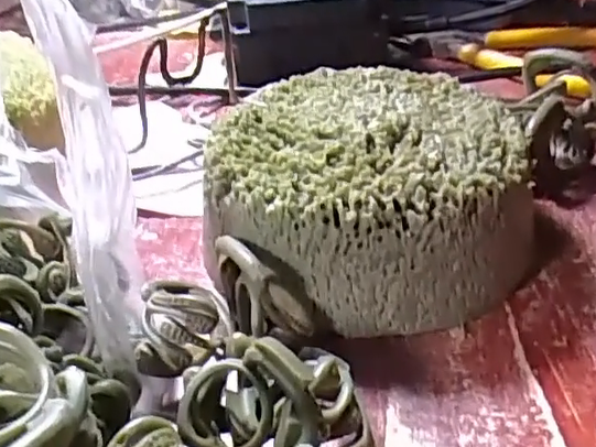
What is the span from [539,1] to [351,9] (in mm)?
102

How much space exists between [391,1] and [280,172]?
17.7 cm

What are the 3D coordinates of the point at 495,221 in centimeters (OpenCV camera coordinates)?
(5.6, 0.0, 19.6)

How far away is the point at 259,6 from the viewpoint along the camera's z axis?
32.5 centimetres

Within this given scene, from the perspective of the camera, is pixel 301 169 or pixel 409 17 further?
pixel 409 17

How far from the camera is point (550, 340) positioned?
0.195 metres

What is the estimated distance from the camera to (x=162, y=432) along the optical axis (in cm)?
12.0

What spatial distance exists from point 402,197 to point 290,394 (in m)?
0.063

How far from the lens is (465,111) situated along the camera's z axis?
225 millimetres

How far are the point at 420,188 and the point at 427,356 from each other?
0.048m

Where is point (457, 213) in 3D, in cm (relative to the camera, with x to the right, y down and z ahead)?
(4.3, -0.3, 18.7)

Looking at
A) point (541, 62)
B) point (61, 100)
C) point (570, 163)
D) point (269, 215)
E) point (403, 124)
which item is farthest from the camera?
point (541, 62)

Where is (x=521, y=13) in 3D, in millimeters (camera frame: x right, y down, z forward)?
(116, -109, 357)

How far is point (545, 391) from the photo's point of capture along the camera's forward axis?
180mm

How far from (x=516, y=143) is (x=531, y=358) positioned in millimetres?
65

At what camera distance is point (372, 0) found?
0.328 m

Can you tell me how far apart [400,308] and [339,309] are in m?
0.017

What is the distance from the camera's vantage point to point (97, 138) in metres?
0.171

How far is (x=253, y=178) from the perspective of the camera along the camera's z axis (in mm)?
197

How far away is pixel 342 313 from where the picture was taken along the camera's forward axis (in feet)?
0.643

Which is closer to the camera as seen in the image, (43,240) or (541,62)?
(43,240)

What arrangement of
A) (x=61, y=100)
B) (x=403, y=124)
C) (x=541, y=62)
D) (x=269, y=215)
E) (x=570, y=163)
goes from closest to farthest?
(x=61, y=100)
(x=269, y=215)
(x=403, y=124)
(x=570, y=163)
(x=541, y=62)

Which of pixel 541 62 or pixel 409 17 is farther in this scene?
pixel 409 17
